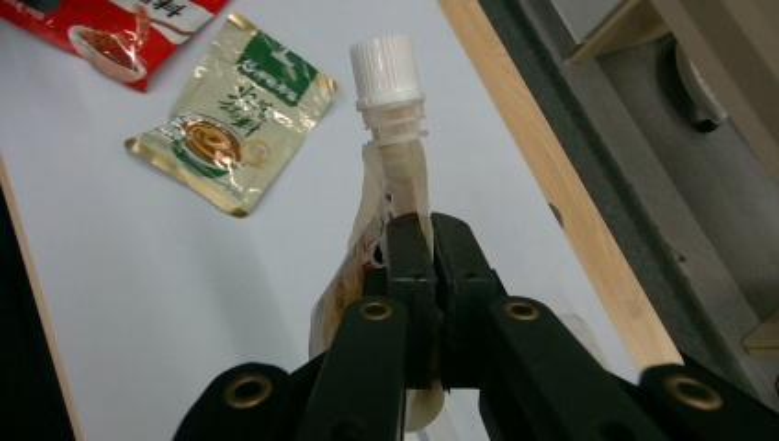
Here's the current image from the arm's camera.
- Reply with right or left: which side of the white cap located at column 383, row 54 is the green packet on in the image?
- left
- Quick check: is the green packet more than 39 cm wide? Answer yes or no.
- no
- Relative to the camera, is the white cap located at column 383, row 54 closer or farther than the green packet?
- closer
